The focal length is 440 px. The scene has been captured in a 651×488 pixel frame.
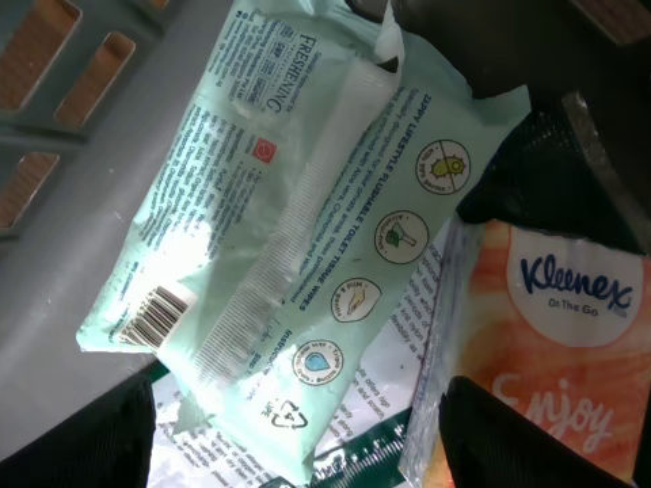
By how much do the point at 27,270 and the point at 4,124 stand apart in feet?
0.205

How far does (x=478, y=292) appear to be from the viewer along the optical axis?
10.8 centimetres

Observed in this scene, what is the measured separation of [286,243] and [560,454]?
70 millimetres

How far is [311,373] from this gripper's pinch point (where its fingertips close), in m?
0.017

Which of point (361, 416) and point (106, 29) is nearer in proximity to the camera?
point (106, 29)

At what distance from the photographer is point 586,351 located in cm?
10.7

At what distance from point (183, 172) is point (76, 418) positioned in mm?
66

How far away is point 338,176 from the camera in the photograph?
10.8 centimetres

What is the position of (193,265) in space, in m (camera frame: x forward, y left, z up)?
(0.116, 0.036, -0.006)

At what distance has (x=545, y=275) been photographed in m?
0.108

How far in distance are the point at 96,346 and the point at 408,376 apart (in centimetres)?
9.4

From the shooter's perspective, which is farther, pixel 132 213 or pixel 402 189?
pixel 132 213

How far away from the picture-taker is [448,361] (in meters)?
0.113

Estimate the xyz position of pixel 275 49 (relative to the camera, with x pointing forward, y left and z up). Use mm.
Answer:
(110, 13, 49)

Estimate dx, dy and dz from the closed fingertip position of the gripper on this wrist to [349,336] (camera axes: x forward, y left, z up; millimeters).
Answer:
(16, -14, 11)

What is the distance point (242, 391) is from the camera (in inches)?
4.46

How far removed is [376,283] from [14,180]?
9.4 centimetres

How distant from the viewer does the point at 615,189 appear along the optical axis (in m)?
0.132

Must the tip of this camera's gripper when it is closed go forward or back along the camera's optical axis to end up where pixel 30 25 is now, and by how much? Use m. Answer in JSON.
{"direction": "back", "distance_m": 0.018}

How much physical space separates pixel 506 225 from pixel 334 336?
0.050 metres

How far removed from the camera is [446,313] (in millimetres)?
121

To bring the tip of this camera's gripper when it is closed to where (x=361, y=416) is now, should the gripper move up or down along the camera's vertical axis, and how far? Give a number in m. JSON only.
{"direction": "down", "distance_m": 0.020}

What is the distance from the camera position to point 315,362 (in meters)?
0.111

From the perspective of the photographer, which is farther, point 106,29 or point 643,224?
point 643,224

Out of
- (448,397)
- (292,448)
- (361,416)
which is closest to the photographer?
(448,397)

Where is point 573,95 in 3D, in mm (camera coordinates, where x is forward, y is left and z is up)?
(126, -68, 41)

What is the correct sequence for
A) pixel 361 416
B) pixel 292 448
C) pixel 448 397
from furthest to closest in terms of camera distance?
pixel 361 416 → pixel 292 448 → pixel 448 397
